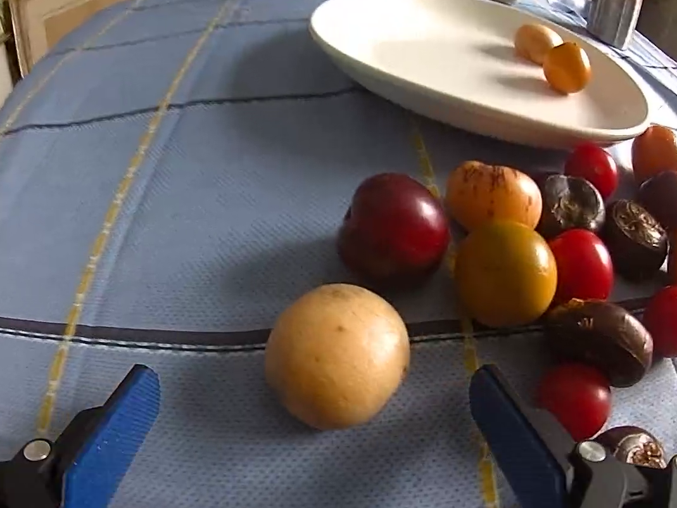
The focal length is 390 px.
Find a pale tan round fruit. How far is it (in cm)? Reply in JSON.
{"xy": [337, 349], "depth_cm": 9.9}
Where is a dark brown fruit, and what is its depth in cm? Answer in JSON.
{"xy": [598, 335], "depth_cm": 9.3}
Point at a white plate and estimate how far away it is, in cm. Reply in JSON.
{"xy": [432, 52], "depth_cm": 25.9}
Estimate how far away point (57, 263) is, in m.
0.159
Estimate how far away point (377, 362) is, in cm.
10.0
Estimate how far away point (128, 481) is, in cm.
10.3
